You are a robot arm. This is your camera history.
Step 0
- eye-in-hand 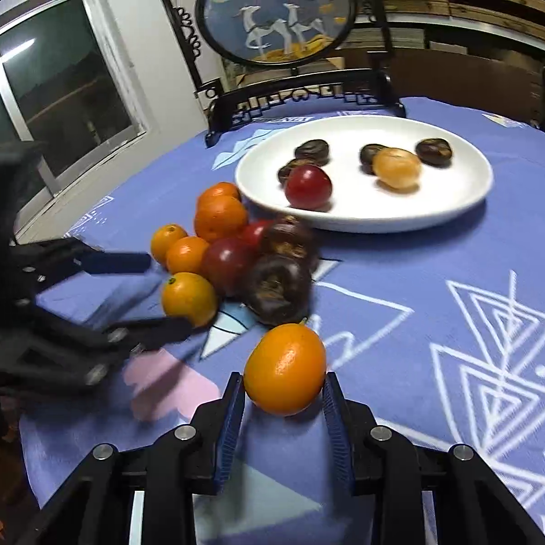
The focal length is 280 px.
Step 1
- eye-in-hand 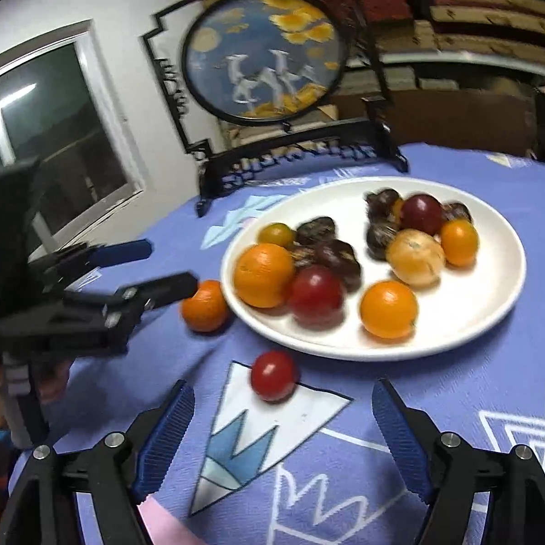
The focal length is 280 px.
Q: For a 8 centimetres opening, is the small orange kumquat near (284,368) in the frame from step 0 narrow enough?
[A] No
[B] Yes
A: B
